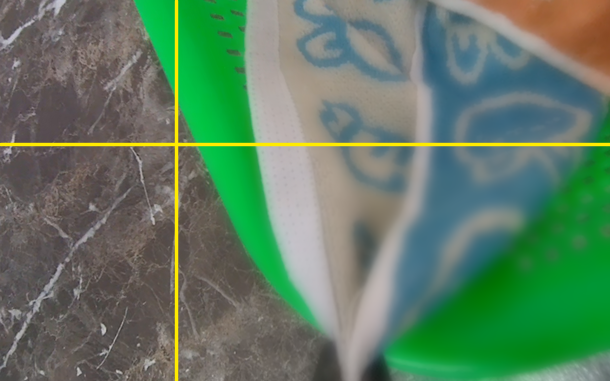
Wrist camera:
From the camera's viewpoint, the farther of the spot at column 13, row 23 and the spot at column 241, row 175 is the spot at column 13, row 23.
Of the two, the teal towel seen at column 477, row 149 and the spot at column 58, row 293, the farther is the spot at column 58, row 293.
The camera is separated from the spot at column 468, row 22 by 6.0 inches.
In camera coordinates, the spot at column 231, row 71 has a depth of 5.3 inches.
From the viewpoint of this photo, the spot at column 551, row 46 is 5.4 inches away.
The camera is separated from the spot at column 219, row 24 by 5.5 inches.
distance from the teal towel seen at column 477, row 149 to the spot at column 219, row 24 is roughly 3.9 inches
